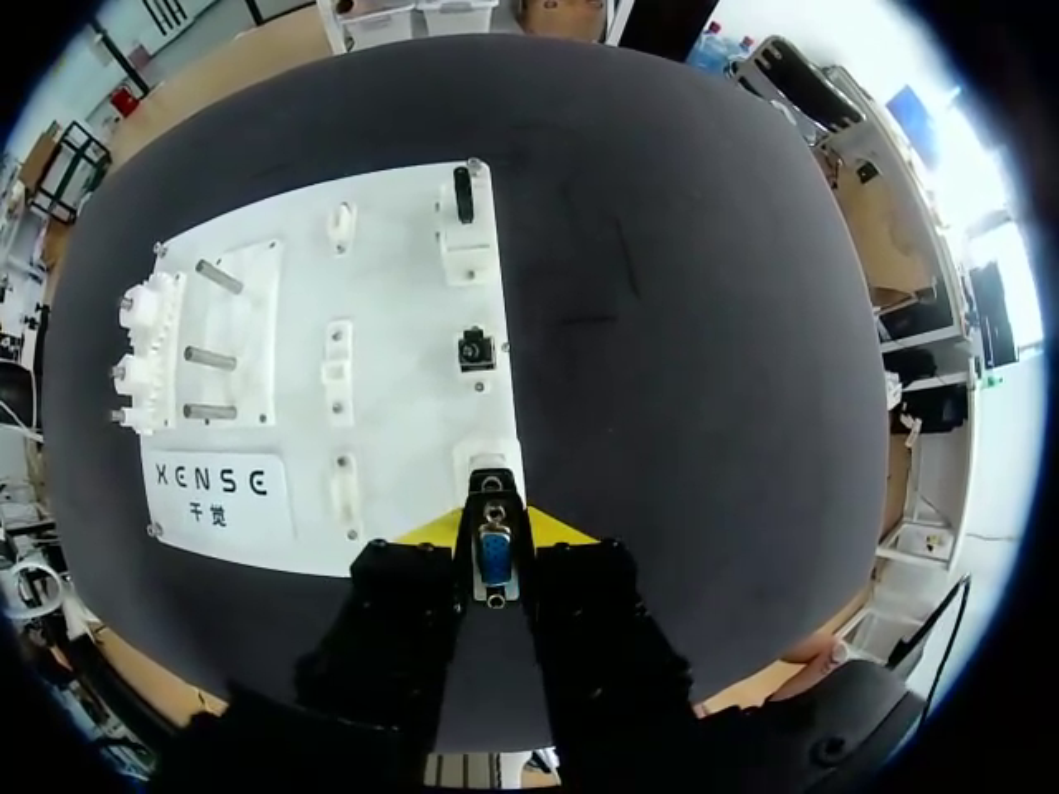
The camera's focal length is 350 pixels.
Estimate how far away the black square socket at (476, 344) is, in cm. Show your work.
Actual size ≈ 2.0 cm
Opposite edges: (476, 326), (476, 369)
Apparent size = 369 - 326 = 43 px
Depth = focal length · actual size / apparent size = 350 · 2.0 / 43 = 16.3 cm
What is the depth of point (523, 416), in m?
0.193
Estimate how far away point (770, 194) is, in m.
0.233
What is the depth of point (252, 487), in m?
0.164
